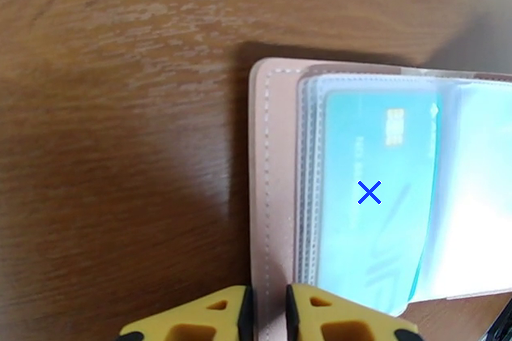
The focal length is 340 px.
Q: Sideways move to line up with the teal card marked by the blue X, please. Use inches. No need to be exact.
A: Right 1 in.
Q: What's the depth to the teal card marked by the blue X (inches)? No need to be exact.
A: Around 4 in.
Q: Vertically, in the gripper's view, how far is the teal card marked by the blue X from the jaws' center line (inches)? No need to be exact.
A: Up 1 in.
